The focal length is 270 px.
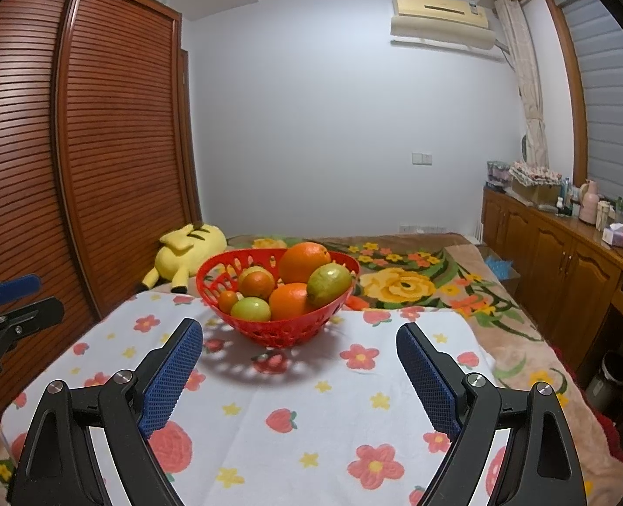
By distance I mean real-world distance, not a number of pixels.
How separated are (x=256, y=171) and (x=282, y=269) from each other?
1.914 m

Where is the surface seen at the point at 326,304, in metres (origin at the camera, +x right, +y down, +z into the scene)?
(0.019, 0.065, 0.337)

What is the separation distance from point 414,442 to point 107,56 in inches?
52.43

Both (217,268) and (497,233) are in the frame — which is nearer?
(217,268)

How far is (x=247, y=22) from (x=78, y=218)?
7.000 ft

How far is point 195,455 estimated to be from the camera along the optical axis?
0.670ft

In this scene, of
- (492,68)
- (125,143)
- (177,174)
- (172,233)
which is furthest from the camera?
(492,68)

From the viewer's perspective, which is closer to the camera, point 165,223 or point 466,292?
point 466,292

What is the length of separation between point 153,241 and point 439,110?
215.4cm

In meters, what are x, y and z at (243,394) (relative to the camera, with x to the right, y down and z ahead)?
(-0.082, 0.176, 0.292)

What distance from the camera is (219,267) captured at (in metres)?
0.452

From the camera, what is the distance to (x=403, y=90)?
1.733 meters

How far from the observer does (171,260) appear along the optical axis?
99.3cm

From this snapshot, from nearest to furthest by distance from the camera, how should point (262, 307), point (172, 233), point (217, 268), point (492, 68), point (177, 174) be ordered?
point (262, 307) < point (217, 268) < point (172, 233) < point (177, 174) < point (492, 68)

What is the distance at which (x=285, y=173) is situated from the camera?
7.026 feet

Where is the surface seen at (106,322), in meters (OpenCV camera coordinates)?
(-0.398, 0.140, 0.401)

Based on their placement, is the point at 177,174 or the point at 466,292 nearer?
the point at 466,292

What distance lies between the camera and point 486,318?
0.767 m

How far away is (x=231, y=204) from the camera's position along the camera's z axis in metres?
2.317

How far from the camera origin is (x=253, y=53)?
5.727 feet

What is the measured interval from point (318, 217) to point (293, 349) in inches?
76.09

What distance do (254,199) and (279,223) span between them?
0.303m

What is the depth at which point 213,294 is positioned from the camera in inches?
15.65
